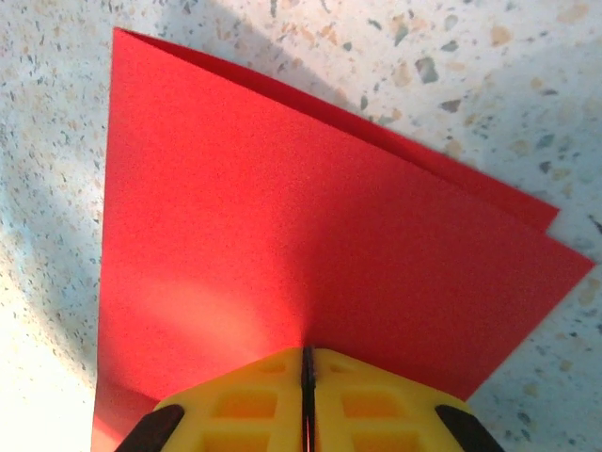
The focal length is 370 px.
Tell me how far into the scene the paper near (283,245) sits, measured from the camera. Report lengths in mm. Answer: 85mm.
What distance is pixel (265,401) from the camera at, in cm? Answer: 7.0cm.
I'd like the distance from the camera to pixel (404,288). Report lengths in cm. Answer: 7.6cm.
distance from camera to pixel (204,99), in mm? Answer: 83mm.
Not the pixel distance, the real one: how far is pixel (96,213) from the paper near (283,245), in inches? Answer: 3.2in.
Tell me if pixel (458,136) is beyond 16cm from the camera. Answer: No.
